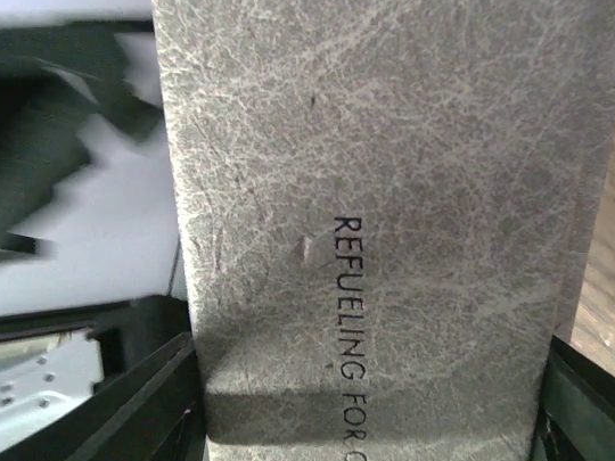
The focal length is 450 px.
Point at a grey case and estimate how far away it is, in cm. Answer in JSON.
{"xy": [394, 92], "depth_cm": 6.5}
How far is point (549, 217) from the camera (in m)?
0.069
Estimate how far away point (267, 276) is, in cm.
7.4
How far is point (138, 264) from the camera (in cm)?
71.3
